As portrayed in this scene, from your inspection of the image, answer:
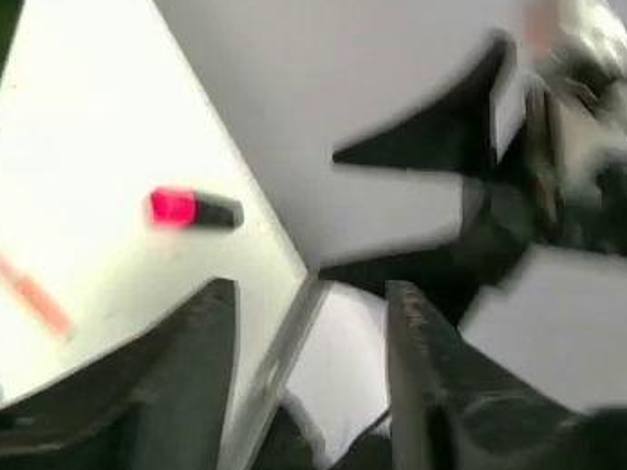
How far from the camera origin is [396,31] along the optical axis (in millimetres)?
618

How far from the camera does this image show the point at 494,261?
12.22 inches

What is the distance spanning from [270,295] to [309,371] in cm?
8.8

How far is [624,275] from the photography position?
66.9 cm

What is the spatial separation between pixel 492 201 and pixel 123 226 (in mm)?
304

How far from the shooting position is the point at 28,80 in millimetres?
472

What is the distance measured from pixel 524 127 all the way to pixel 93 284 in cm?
30.1

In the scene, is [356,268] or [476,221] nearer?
[476,221]

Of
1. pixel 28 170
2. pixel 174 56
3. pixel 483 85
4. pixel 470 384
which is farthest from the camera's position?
pixel 174 56

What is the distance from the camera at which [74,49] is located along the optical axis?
1.691 feet

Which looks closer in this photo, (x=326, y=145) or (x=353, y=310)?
(x=326, y=145)

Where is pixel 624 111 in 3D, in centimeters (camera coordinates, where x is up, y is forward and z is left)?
(5.2, 29.1, -13.0)

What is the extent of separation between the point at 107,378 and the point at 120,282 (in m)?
0.42

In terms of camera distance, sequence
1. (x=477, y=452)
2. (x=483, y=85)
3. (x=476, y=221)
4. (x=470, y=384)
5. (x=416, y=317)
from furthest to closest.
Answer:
(x=483, y=85), (x=476, y=221), (x=416, y=317), (x=470, y=384), (x=477, y=452)

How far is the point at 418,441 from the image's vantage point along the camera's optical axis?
84 mm

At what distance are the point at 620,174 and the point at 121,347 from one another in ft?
0.92

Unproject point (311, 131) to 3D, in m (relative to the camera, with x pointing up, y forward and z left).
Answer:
(0.102, 0.697, 0.001)

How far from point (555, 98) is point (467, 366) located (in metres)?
0.25

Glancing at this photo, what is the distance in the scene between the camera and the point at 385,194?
0.72 meters

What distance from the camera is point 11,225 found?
0.43m

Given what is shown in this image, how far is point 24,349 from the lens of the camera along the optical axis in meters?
0.42

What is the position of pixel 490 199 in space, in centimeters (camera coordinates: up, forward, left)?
(1.5, 30.6, -7.7)

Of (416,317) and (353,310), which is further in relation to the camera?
(353,310)
